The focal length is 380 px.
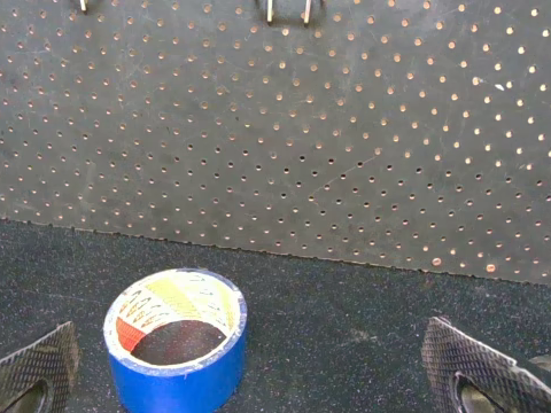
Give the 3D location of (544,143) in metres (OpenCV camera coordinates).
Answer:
(0.217, -0.050, 0.316)

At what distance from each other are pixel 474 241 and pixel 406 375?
15.3cm

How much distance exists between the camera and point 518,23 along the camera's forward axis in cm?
28.1

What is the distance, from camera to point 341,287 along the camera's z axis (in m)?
0.350

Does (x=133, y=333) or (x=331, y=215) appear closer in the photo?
(x=133, y=333)

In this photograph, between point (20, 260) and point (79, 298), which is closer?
point (79, 298)

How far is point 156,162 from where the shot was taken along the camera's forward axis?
0.353 metres

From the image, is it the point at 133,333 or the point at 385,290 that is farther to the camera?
the point at 385,290

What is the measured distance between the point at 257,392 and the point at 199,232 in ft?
0.582

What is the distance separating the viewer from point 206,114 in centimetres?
33.0

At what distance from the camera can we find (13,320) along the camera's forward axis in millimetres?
279

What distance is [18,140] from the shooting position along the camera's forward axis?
1.169 ft

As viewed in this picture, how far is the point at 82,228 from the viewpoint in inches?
15.46

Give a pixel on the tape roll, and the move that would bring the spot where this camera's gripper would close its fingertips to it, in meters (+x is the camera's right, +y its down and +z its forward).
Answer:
(177, 337), offset (-0.069, 0.070, 0.184)

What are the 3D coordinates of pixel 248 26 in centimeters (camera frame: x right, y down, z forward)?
(-2.2, -14.2, 29.7)

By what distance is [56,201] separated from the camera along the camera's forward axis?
382mm

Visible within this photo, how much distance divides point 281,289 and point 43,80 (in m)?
0.289

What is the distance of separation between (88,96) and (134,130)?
0.164 feet
